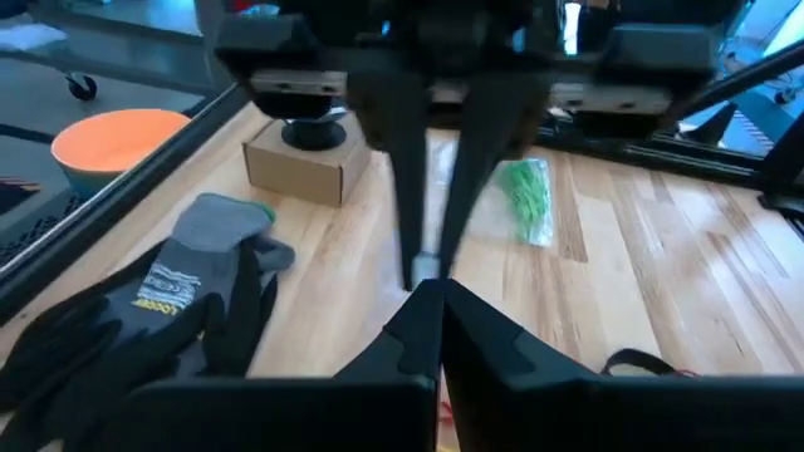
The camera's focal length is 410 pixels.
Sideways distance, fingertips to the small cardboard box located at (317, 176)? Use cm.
left by 10
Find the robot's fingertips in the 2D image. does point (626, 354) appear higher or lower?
lower
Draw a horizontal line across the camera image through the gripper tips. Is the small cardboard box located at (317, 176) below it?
no
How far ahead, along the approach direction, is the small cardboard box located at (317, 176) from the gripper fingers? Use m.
0.30
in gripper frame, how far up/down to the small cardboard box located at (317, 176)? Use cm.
down by 3
